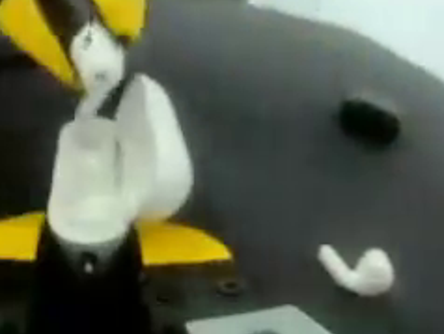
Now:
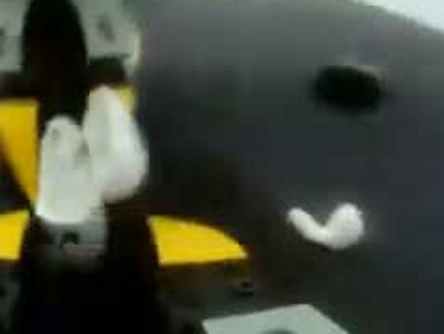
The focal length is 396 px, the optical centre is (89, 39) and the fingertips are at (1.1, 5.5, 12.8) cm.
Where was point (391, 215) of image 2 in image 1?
[412, 266]
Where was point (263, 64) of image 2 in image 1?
[280, 82]
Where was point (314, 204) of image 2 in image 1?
[341, 244]
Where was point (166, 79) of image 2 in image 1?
[183, 82]
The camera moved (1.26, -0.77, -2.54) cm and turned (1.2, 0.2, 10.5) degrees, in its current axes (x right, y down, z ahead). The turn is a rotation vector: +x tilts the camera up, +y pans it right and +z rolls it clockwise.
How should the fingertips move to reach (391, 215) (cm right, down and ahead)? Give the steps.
Match in image 1: (412, 266)
Lens distortion: too large to triangulate
Depth by eye ≈ 12.4 cm
Right of the camera ≈ 13.4 cm
Down from the camera ≈ 7.8 cm
Offset = (right, down, depth) - fingertips = (13.4, 7.8, 12.4) - (1.1, 5.5, 12.8) = (12.3, 2.3, -0.4) cm
Would the fingertips close on that exact spot? no
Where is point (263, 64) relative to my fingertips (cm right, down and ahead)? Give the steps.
Match in image 1: (280, 82)
Lens distortion: too large to triangulate
Depth by eye ≈ 33.4 cm
Right of the camera ≈ 15.8 cm
Down from the camera ≈ 2.3 cm
Offset = (right, down, depth) - fingertips = (15.8, 2.3, 33.4) - (1.1, 5.5, 12.8) = (14.7, -3.2, 20.6) cm
Would the fingertips close on that exact spot? no
